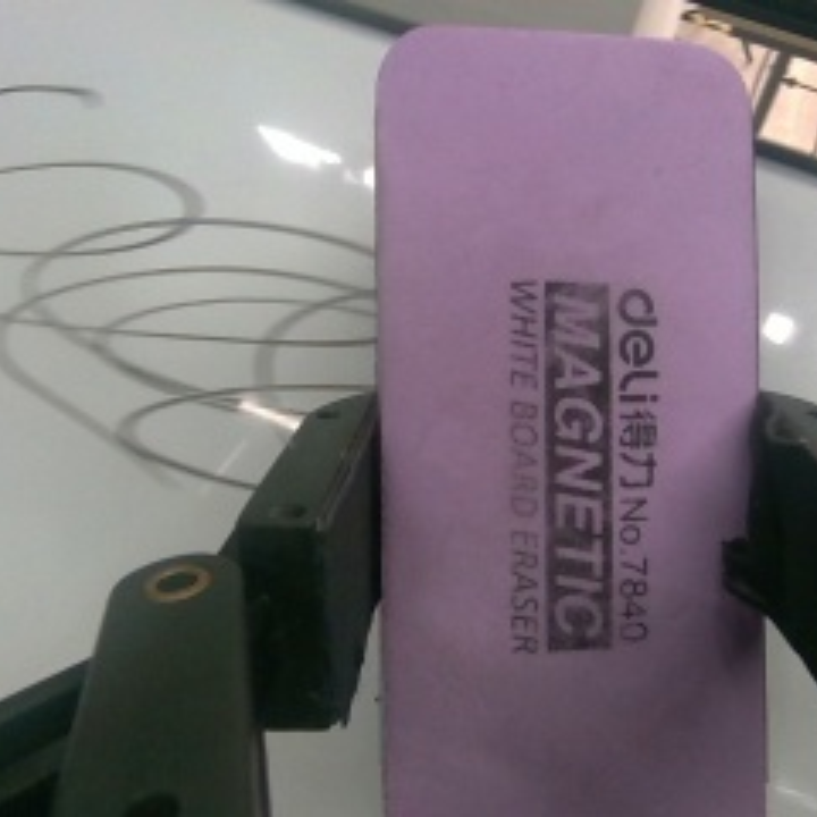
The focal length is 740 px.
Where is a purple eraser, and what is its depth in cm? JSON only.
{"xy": [573, 692], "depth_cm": 9.2}
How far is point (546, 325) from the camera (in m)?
0.089
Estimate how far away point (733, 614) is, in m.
0.094
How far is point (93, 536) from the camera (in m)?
0.140
